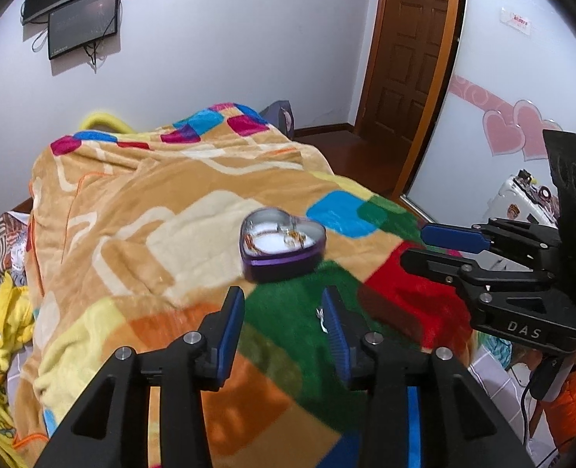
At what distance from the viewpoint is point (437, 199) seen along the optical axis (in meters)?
1.09

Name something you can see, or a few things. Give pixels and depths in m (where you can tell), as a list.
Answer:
- blanket (137,222): 0.295 m
- wooden door (411,68): 1.320 m
- purple heart-shaped tin (281,246)

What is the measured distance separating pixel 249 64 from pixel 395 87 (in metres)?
1.17

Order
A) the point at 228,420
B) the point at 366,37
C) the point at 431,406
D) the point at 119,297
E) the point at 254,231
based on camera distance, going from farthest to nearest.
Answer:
the point at 366,37
the point at 254,231
the point at 119,297
the point at 228,420
the point at 431,406

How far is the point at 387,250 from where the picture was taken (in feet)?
0.95

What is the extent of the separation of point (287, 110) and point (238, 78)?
38.3cm

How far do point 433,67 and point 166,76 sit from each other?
177.2 cm

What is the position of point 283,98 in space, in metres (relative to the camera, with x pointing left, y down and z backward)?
(0.027, -0.995, -1.559)

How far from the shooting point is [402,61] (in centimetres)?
134.8

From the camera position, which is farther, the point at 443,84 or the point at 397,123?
the point at 397,123

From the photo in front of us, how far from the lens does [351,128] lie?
2.13 meters

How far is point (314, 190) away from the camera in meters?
0.38

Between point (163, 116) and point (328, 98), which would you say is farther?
point (328, 98)

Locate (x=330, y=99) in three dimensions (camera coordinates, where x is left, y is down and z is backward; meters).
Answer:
(-0.376, -1.163, -1.819)

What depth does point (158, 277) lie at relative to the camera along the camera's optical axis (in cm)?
24.5

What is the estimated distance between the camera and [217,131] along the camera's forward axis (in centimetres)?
67.5

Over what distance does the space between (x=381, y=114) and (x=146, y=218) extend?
6.728ft

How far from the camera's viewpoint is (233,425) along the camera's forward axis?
0.13 meters
